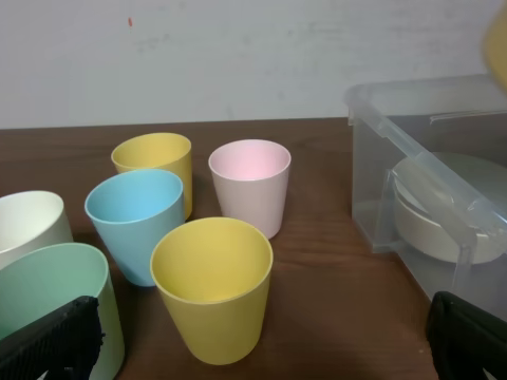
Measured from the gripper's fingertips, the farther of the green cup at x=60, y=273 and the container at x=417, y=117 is the container.
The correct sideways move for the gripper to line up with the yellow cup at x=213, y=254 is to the left.
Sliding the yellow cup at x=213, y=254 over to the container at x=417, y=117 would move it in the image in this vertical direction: up.
